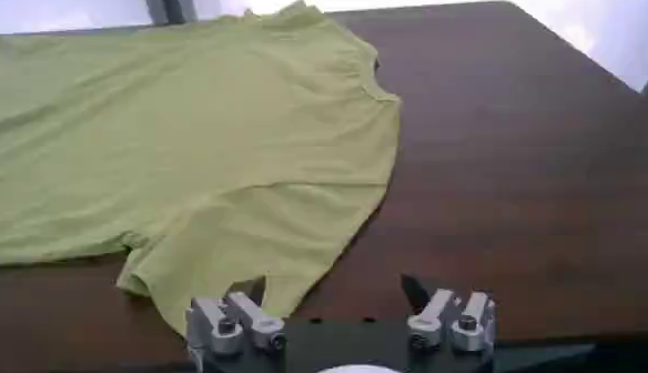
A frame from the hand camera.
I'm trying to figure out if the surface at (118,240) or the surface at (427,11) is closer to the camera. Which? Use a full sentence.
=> Of the surface at (118,240) and the surface at (427,11), nearest the camera position is the surface at (118,240).
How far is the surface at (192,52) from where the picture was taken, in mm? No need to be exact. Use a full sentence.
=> The surface at (192,52) has a depth from the camera of 571 millimetres.
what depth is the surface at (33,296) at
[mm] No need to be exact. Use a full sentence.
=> The photo places the surface at (33,296) at a depth of 261 millimetres.
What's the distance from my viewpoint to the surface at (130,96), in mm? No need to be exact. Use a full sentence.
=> The surface at (130,96) appears at a camera distance of 486 millimetres.
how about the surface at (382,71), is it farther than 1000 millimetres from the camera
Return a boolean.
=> false
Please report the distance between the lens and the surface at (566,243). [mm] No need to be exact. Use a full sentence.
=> From where the picture was taken, the surface at (566,243) is about 256 millimetres away.
